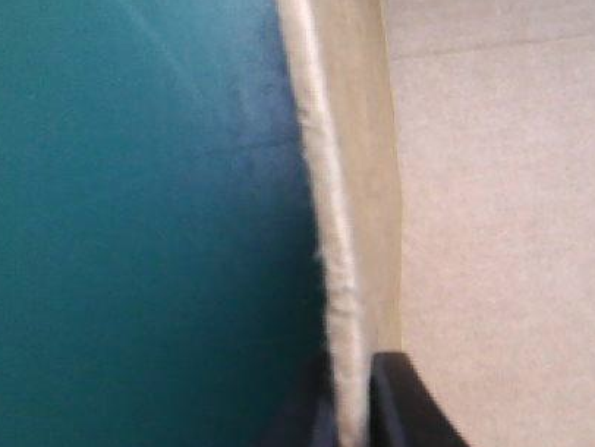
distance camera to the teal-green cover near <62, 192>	8 in
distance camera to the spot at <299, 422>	4 in
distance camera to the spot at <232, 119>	8 in
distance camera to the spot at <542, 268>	8 in
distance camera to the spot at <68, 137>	8 in
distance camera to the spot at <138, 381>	8 in
